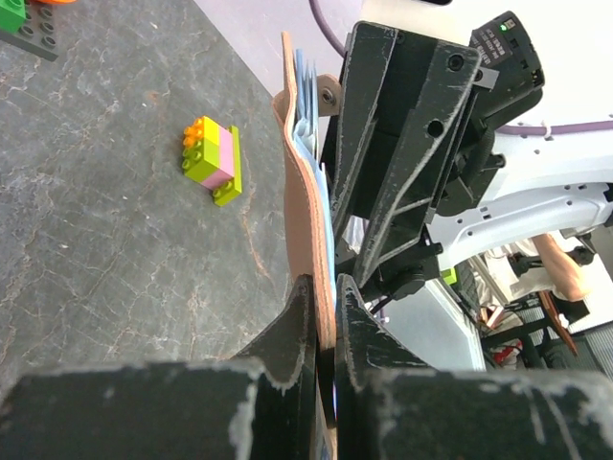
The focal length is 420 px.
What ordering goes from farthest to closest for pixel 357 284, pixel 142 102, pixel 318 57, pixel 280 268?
pixel 318 57
pixel 280 268
pixel 142 102
pixel 357 284

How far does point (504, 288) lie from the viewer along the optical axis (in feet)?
4.693

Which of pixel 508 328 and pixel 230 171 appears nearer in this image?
pixel 230 171

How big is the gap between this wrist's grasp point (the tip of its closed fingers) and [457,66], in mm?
123

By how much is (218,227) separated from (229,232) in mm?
14

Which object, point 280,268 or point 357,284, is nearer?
point 357,284

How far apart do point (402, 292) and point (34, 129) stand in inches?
14.79

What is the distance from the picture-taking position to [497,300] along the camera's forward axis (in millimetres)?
1474

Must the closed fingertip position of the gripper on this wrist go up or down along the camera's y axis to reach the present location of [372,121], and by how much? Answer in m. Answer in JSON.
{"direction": "up", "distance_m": 0.072}

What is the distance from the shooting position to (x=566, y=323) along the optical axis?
3.229 metres

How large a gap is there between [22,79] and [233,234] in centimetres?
21.6

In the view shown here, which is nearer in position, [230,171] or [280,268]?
[230,171]

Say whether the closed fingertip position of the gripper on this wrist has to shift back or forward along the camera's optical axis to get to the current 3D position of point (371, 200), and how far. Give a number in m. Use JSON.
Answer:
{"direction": "forward", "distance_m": 0.086}

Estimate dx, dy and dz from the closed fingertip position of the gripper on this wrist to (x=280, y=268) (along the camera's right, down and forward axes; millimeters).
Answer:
(-37, 26, 331)

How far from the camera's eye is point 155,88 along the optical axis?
0.452 meters

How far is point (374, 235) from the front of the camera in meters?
0.171

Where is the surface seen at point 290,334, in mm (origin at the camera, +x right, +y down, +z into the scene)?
(-3, 23, 91)

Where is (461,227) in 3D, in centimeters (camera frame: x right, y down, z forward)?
(17.0, -0.3, 44.2)

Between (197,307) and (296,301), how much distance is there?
267mm

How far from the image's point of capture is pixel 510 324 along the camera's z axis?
11.817ft

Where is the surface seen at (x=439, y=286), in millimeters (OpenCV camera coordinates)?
(306, 129, 933)

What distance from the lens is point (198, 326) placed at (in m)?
0.351

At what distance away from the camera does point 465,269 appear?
108.9cm

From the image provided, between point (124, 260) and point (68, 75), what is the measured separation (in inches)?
6.78

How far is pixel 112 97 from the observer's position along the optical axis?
1.297 feet

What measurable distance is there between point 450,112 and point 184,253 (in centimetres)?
26.8

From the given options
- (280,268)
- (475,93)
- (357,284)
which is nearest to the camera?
(357,284)
